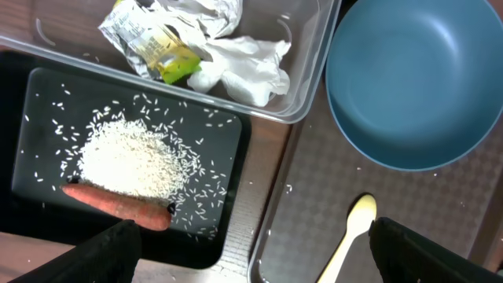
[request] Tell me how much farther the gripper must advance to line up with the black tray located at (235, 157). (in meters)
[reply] Roughly 0.201m.
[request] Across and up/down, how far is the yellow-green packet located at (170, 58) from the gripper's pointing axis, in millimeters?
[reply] Left by 87mm / up by 33mm.
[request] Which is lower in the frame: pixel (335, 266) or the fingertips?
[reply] Pixel (335, 266).
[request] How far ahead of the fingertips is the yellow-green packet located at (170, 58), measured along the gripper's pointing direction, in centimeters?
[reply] Roughly 20.5cm.
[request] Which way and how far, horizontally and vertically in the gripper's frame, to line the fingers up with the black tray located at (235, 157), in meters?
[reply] Left by 0.022m / down by 0.082m.
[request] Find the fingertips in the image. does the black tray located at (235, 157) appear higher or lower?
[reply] Higher.
